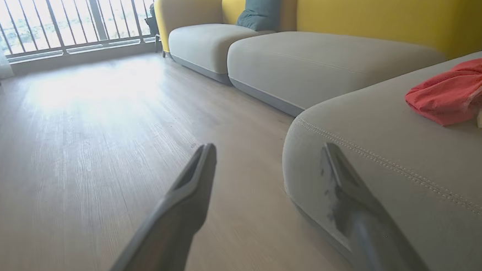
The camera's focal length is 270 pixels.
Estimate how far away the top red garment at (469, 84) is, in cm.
50.8
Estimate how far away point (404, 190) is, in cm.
43.4
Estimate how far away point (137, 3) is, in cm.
302.0
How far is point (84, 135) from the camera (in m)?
1.30
